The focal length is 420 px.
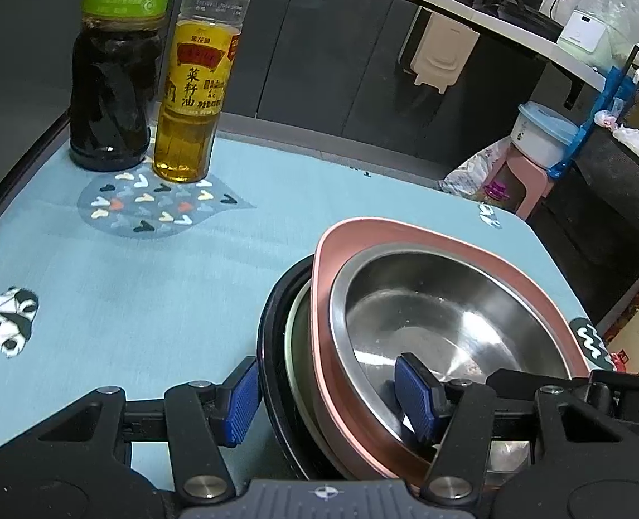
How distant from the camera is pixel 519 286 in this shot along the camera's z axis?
19.6 cm

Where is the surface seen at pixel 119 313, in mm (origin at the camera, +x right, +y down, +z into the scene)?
(-123, 32, 235)

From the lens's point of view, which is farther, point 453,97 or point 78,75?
point 453,97

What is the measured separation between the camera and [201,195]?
0.349m

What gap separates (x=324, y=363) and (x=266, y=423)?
103 mm

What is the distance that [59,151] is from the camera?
33.6 cm

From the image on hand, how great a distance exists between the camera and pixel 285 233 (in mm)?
344

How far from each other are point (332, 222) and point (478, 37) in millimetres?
1214

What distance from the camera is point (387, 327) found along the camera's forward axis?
0.617 ft

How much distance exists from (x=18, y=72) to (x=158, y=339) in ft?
1.353

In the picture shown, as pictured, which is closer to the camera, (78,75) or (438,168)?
(78,75)

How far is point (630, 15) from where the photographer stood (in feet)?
2.577

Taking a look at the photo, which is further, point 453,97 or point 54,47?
point 453,97

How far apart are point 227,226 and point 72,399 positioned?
7.24 inches

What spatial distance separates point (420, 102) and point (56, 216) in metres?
1.458

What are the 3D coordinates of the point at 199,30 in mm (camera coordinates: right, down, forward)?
(-90, -171, 270)

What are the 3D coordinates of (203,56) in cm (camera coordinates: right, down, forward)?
(-8.8, -15.5, 28.4)

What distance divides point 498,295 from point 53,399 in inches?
9.28

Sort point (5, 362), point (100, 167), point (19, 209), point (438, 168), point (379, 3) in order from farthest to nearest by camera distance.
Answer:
point (438, 168), point (379, 3), point (100, 167), point (19, 209), point (5, 362)

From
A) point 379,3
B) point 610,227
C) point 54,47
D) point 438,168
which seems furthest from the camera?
point 438,168

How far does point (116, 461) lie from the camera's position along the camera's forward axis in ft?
0.202

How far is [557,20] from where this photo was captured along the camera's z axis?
129.4 cm

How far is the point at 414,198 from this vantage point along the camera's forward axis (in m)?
0.468
